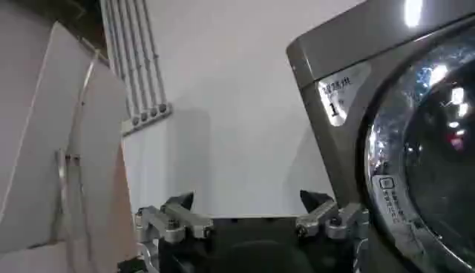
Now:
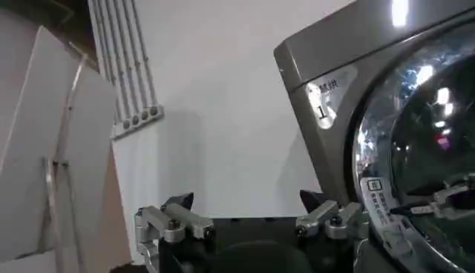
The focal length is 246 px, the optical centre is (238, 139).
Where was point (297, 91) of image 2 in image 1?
[309, 88]
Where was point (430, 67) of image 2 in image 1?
[446, 65]
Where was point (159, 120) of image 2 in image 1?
[167, 117]
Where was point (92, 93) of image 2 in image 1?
[103, 89]
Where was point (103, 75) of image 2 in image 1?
[114, 72]
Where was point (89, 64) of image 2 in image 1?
[101, 60]
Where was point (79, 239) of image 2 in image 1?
[89, 232]
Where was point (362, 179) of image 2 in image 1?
[374, 177]
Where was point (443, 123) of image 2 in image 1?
[457, 123]
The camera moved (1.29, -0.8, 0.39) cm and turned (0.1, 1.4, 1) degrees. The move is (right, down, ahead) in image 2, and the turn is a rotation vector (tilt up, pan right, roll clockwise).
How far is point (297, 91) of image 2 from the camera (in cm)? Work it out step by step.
Same point in image 1: (309, 88)
Lens distortion: small
Corrected for the turn = (309, 88) rotated by (-0.1, -1.4, -1) degrees = (302, 88)
Parallax in x = 302 - 297 = 5 px, too small to triangulate
Depth ≈ 62.5 cm
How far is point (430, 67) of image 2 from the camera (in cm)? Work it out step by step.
Same point in image 1: (446, 65)
Lens distortion: small
Corrected for the turn = (446, 65) rotated by (-0.1, -1.4, -1) degrees = (435, 63)
Parallax in x = 435 - 430 = 5 px, too small to triangulate
Depth ≈ 47.7 cm
